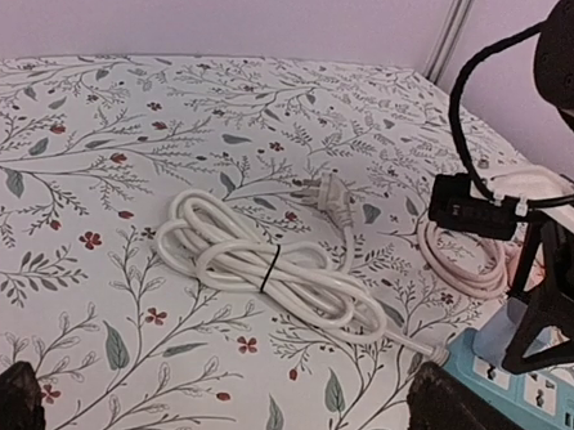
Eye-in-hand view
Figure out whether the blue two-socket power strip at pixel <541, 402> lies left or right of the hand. right
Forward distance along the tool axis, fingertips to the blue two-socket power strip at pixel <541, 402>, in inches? 3.0
